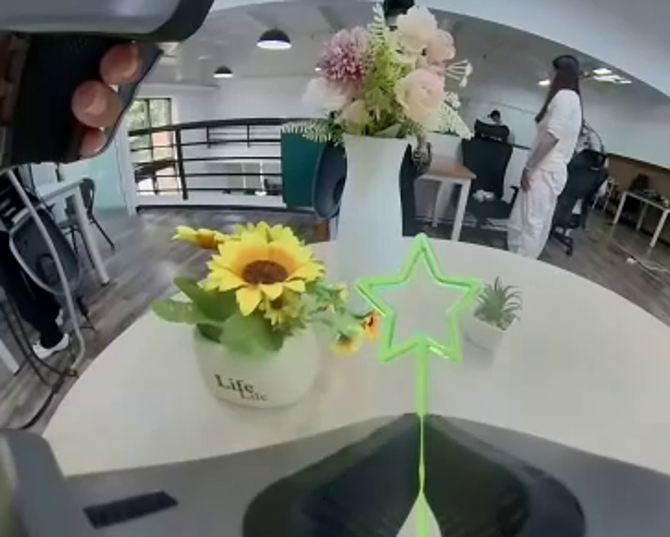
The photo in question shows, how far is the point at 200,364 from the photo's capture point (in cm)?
27.3

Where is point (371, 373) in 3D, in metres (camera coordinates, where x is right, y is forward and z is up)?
(0.038, 0.308, -0.121)

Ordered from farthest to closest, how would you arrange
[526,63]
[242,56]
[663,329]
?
[242,56] > [526,63] > [663,329]

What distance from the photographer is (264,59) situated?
12.853 ft

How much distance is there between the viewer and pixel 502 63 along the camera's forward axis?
317.7 cm

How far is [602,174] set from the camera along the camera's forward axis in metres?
1.74

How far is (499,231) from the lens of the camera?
2.56 metres

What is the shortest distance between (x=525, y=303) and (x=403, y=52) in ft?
1.39

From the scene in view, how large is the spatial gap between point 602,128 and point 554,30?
3.13 m

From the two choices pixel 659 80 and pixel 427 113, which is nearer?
pixel 427 113

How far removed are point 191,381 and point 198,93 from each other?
5466 mm

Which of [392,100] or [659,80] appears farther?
[659,80]

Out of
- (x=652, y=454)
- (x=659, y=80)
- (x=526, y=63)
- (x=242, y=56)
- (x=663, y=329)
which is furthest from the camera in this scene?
(x=242, y=56)

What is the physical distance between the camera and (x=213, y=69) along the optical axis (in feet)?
13.43

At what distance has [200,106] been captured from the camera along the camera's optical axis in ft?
14.50

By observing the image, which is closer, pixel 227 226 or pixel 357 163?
pixel 357 163

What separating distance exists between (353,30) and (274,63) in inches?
189.80

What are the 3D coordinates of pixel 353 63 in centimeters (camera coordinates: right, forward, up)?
(0.5, 22.3, 18.3)

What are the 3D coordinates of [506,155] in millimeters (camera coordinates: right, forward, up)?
(1577, 2215, 1130)

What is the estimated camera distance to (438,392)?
0.27 m

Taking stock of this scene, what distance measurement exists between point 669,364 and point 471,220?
8.331ft

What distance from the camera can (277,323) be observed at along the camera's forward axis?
0.24 meters

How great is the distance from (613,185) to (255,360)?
646.5 cm
